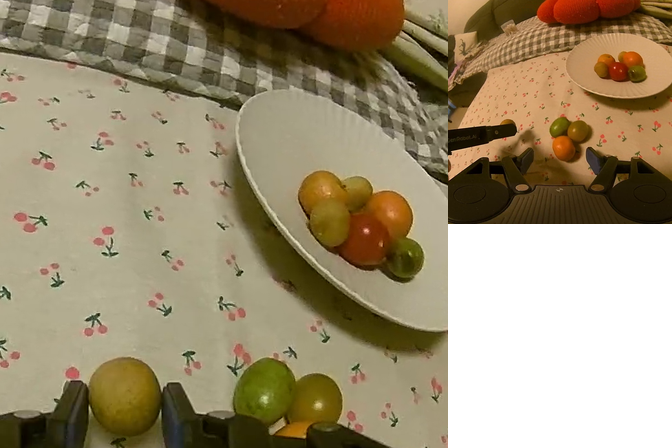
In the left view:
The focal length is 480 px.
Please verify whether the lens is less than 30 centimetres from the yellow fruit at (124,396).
Yep.
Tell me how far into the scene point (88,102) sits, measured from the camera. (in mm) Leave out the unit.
314
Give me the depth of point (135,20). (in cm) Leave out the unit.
34.5
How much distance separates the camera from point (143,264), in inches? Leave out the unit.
9.6
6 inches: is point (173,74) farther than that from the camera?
Yep.
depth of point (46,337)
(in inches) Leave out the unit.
7.7
